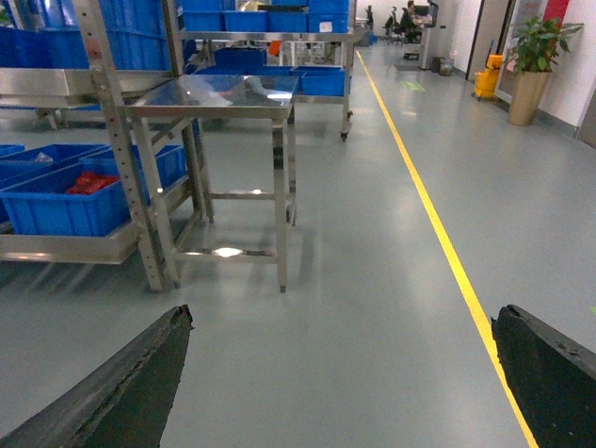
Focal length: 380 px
Of the spot at pixel (x=91, y=220) and the spot at pixel (x=69, y=403), the one in front from the camera's view is the spot at pixel (x=69, y=403).
The real-world distance between the spot at pixel (x=49, y=30) and the spot at pixel (x=151, y=400) is approximately 1.79m.
From the lens, the spot at pixel (x=49, y=30) is about 1.44m away.
Comparing the spot at pixel (x=151, y=400) with the spot at pixel (x=196, y=140), the object at greater depth is the spot at pixel (x=196, y=140).
The vector from the spot at pixel (x=121, y=76) to the spot at pixel (x=540, y=431) has a length of 1.53m.
The nearer to the camera, of the spot at pixel (x=121, y=76) and the spot at pixel (x=540, y=431), is the spot at pixel (x=540, y=431).
